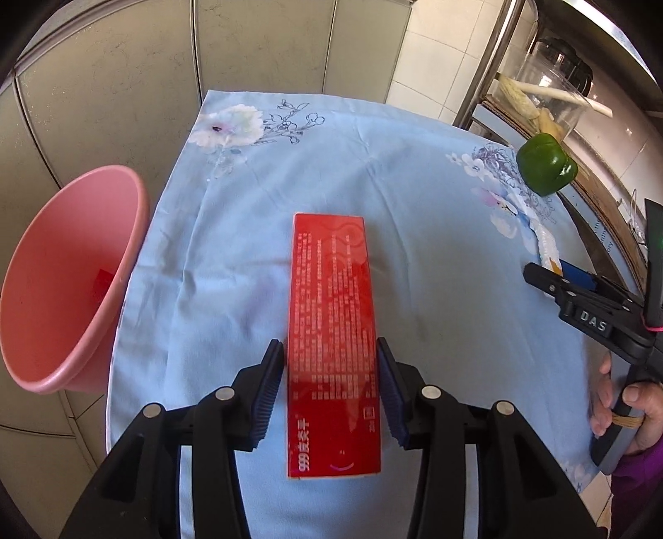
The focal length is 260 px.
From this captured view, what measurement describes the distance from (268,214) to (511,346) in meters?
0.200

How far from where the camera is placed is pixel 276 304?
0.139m

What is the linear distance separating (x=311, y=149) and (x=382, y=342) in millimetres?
183

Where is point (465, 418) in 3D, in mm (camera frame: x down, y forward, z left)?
(45, 67, -45)

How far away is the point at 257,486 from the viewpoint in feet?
0.300

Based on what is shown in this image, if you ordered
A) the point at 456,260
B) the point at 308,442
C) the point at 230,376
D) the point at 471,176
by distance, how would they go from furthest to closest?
the point at 471,176 > the point at 456,260 > the point at 230,376 > the point at 308,442

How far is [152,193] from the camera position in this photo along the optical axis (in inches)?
20.70

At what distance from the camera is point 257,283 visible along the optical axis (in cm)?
14.3

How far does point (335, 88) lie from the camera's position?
2.218 ft

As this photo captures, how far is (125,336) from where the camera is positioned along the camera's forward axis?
107mm

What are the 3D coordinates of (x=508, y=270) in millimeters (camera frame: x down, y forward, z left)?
(-9, 181, -154)

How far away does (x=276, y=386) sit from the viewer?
0.322 feet

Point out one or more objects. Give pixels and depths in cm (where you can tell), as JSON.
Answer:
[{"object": "blue flowered cloth", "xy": [414, 166], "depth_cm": 22.2}, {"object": "pink bin", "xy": [62, 290]}, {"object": "long red carton", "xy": [334, 332], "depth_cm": 10.9}]

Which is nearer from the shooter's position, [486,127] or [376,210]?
[376,210]

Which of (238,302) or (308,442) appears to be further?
(238,302)

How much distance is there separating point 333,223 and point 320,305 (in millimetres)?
49

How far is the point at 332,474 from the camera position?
0.080 meters

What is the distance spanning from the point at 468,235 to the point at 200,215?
0.210 metres
